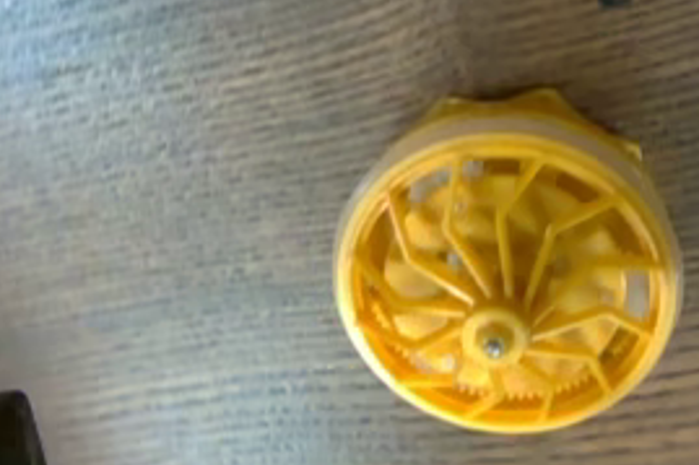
### Width across the yellow round toy located at column 505, row 248, please. Give it in centimeters. Reply in plain English.
The estimated width of the yellow round toy located at column 505, row 248 is 5.0 cm.

